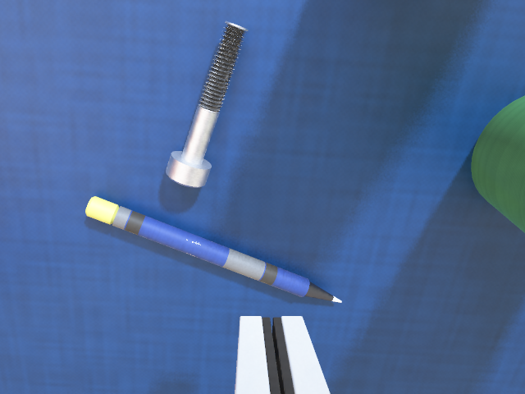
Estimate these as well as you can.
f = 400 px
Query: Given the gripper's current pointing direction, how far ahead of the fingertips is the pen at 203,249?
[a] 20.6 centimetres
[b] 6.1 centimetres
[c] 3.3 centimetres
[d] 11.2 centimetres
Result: [b] 6.1 centimetres
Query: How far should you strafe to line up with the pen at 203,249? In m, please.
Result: left by 0.020 metres
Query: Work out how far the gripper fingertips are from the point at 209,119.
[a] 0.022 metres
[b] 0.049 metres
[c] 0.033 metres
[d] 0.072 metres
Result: [d] 0.072 metres
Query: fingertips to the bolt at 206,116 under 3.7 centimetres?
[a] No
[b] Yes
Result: [a] No
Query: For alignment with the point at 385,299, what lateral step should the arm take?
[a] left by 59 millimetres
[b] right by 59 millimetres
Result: [b] right by 59 millimetres
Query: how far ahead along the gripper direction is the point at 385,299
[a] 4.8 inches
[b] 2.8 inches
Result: [b] 2.8 inches
